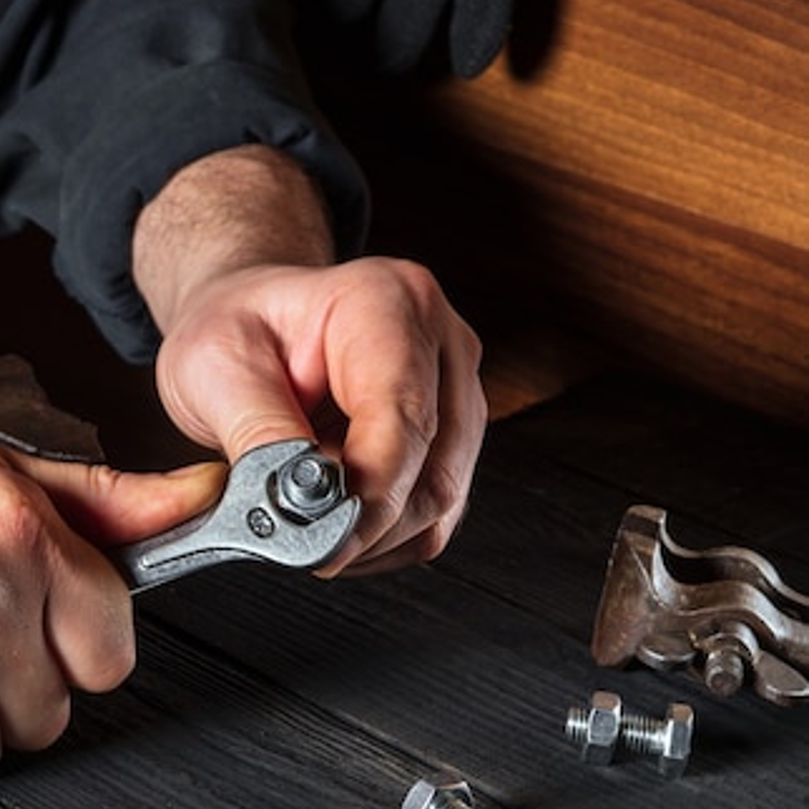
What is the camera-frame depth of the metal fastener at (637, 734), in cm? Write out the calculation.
Edges: (564, 722), (693, 743)
Real size parallel to the image plane ≈ 2.9 cm
Size in the image = sqrt((693 - 564)^2 + (743 - 722)^2) = 131 px
Focal length ≈ 3730 px
Depth = focal length * real size / size in the image = 3730 * 2.9 / 131 = 82.6 cm
